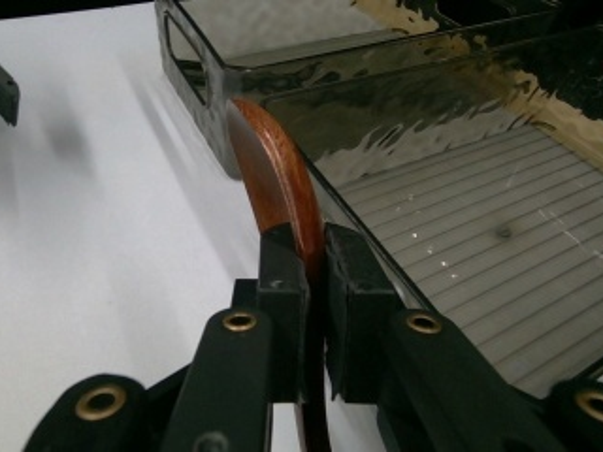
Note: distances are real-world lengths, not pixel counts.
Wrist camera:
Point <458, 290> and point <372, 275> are 162 mm apart.
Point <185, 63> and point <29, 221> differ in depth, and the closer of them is point <29, 221>.
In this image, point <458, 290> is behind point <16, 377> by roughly 55 mm.
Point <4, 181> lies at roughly 240 mm from the camera.
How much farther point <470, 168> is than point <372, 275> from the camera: 215 mm.
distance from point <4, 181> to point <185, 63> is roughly 140 mm
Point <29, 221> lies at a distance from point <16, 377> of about 94 mm.
